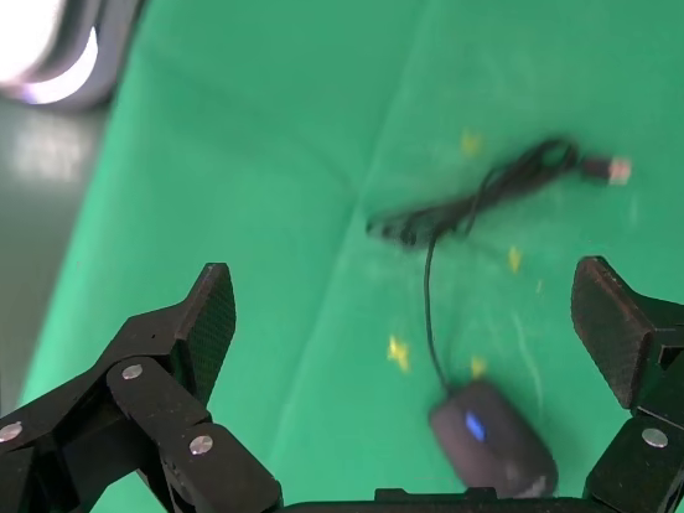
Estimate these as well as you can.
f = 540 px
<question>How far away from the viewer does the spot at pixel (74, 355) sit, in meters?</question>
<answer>0.350 m.</answer>
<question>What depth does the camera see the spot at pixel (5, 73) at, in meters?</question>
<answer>Looks like 0.320 m.</answer>
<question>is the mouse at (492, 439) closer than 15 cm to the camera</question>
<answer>Nope</answer>
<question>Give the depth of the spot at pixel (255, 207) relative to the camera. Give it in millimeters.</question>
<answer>The camera is 343 mm from the spot at pixel (255, 207).</answer>
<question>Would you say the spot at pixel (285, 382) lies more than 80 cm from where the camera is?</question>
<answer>Nope</answer>
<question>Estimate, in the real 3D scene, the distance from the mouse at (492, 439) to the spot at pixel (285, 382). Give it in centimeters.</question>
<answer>The distance is about 14.0 cm.</answer>
